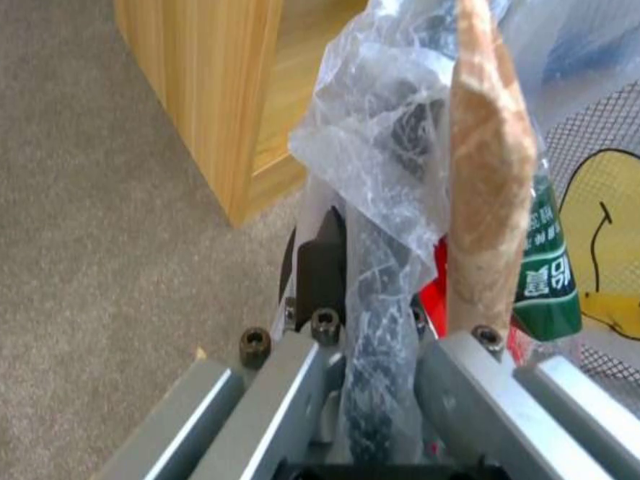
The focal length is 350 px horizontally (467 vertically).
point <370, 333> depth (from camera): 100 mm
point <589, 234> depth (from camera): 202 mm
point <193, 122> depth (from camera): 528 mm
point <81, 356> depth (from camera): 414 mm
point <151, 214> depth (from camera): 515 mm
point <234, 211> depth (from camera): 528 mm
